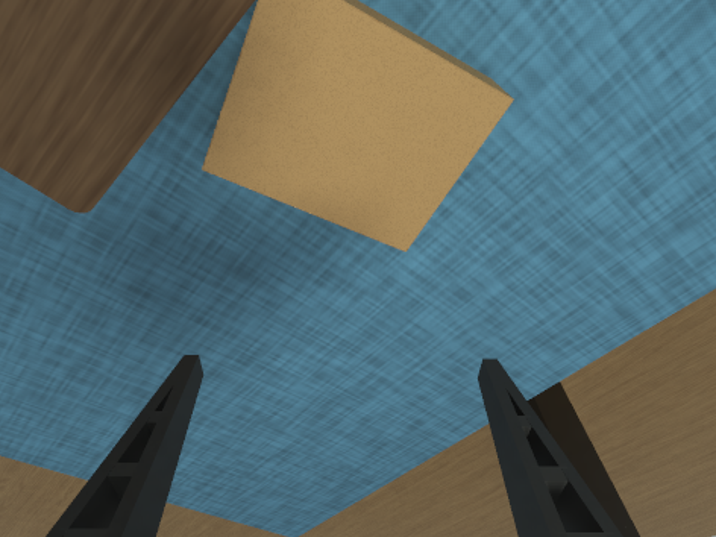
The box at <348, 111>: more than 43 cm from the lens or not? Reply YES or NO.
NO
Let me know whether pixel <675, 135> is farther from the camera than 16 cm. Reply YES or NO.
YES
I'm wondering how far pixel <113, 332> is from the box at <348, 111>.
31.8 cm
Need depth of pixel <363, 204> from the camera.
29.8 cm
Give me the depth of pixel <59, 55>.
27.1 cm
Camera-to-pixel <346, 90> range?
25.1 cm
